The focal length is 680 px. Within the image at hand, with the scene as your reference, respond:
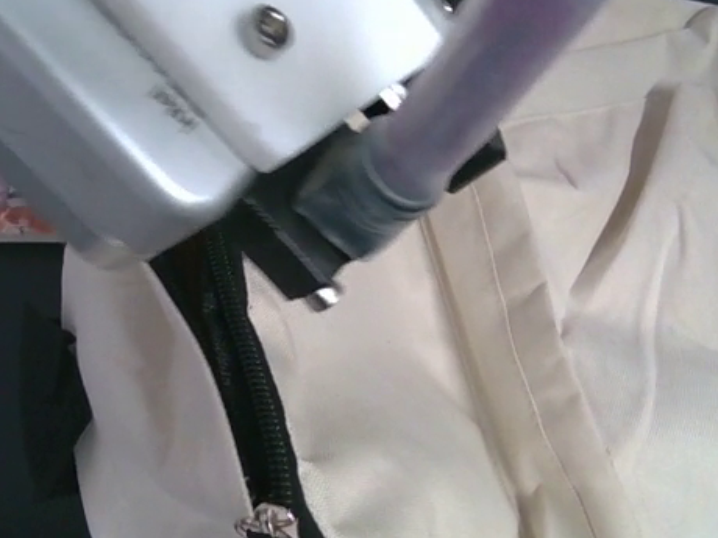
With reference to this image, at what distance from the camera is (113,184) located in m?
0.070

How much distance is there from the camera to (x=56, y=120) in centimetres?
6.7

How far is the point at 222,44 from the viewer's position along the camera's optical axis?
7.0 cm

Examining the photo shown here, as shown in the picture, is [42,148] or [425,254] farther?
[425,254]

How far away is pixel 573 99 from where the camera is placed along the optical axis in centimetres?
34.9

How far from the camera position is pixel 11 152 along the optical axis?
74mm

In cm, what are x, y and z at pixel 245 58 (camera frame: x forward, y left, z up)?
(7.1, 1.2, 2.2)

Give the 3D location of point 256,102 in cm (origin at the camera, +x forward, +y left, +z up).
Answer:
(7.1, 1.1, 1.8)

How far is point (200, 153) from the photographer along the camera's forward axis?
0.228 ft

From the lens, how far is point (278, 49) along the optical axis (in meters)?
0.074

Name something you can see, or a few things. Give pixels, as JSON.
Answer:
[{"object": "slider", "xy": [269, 524]}]

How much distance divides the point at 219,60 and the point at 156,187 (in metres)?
0.015

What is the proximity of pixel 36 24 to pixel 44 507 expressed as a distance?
0.308m

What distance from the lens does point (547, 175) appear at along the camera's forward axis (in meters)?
0.326

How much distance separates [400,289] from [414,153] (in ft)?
0.741

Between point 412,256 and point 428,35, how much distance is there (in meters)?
0.215
